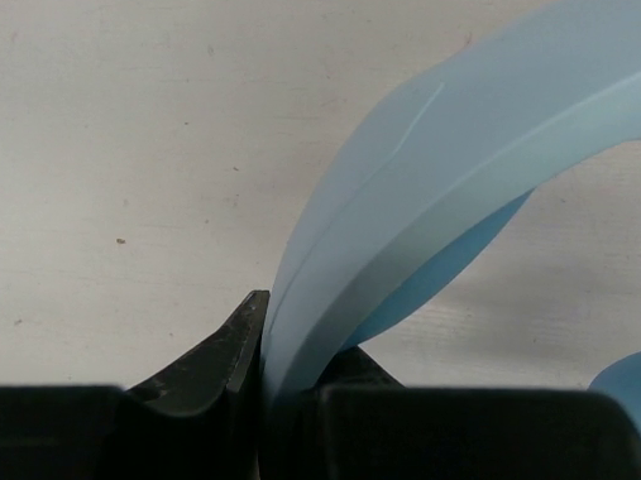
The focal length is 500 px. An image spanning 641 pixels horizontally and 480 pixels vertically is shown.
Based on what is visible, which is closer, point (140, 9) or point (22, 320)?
point (140, 9)

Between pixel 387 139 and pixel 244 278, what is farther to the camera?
pixel 244 278

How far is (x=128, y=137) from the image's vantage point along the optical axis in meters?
0.355

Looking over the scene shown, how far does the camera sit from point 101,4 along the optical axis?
1.132 feet

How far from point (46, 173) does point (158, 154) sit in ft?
0.312

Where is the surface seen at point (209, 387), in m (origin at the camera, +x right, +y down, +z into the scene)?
(-0.017, 0.023, 0.075)

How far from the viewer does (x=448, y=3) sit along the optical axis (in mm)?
308

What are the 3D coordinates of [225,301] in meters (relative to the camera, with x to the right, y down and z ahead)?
(-0.069, 0.045, 0.360)

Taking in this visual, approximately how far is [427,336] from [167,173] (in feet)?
0.708

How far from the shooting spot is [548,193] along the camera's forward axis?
12.37 inches

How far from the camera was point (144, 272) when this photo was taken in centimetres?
36.8

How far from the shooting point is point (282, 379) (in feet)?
0.266

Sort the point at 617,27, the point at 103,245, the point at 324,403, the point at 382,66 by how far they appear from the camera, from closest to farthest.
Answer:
the point at 324,403 < the point at 617,27 < the point at 382,66 < the point at 103,245

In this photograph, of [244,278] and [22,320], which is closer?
[244,278]

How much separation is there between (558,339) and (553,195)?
3.70 inches

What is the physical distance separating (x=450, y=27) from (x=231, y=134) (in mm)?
157

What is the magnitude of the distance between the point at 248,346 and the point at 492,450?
0.066 m

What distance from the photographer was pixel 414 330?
0.340m

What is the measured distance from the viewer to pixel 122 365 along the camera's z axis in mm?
383

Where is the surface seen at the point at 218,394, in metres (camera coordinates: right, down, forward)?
(-0.015, 0.023, 0.071)

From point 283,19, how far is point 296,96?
0.164 feet

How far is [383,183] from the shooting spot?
0.249 feet

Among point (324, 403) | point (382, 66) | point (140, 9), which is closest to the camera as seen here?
point (324, 403)
